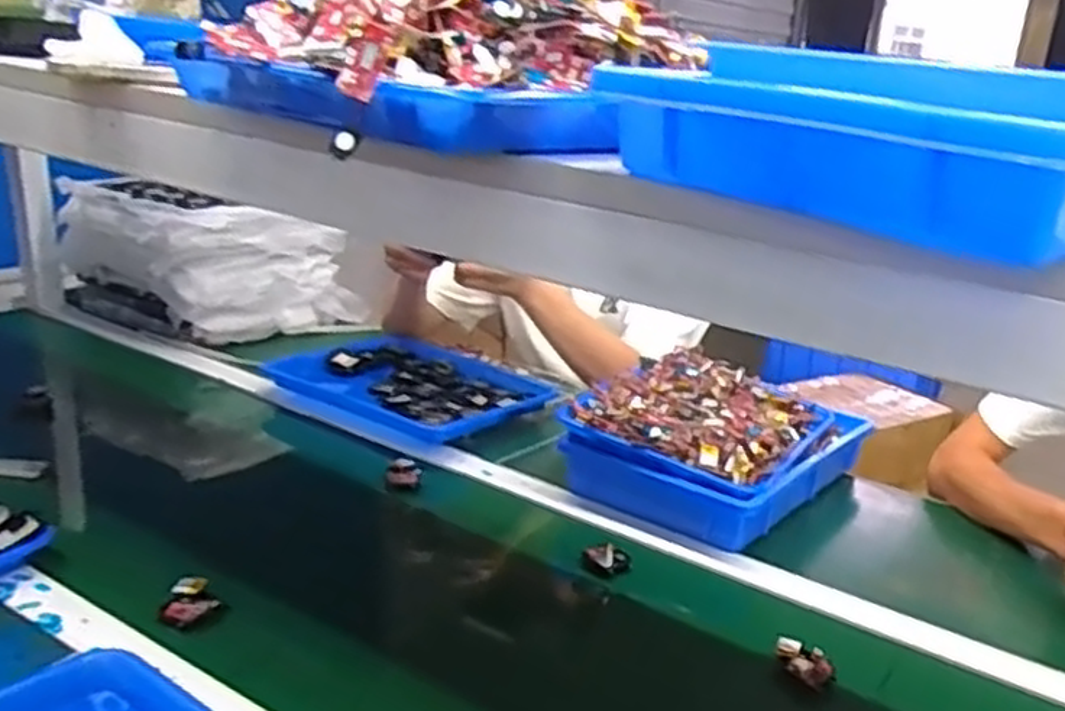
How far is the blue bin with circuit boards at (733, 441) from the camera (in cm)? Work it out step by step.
Edges: (571, 400), (815, 498)
Physical span ≈ 31.1 cm
Span in the image = √((815 − 571)² + (498 − 400)²) = 263 px
Focal length ≈ 950 px
Depth = focal length × physical span / span in the image = 950 × 31.1 / 263 = 112.3 cm
